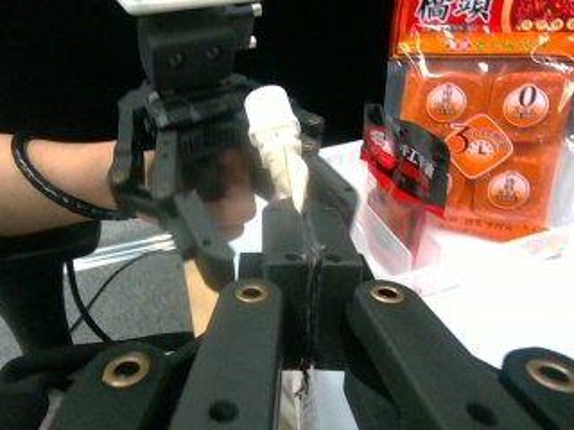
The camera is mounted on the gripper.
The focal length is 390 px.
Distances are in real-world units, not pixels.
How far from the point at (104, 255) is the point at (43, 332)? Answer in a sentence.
The straight-line distance between the point at (43, 332) and the point at (104, 255) is 0.984 metres.

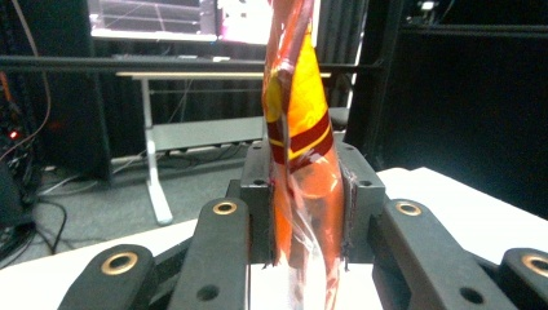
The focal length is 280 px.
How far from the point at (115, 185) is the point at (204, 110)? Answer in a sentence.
The straight-line distance between the point at (204, 110) and the point at (115, 185) is 0.725 metres.

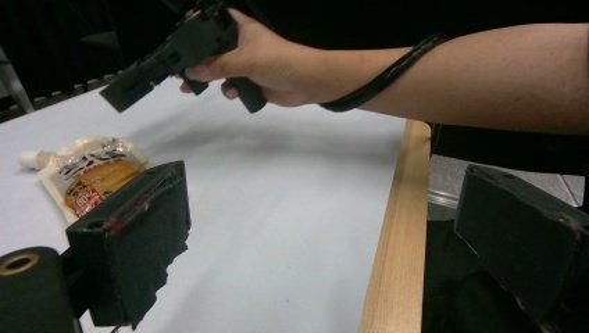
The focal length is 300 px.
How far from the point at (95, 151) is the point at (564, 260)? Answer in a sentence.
The straight-line distance between the point at (564, 260) and the point at (95, 151) is 0.390 metres.

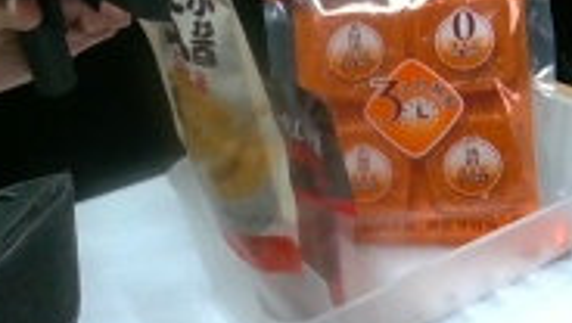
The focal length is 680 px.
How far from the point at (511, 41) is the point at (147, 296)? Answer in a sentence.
The straight-line distance between the point at (147, 296) and the point at (511, 41) is 0.290 metres.

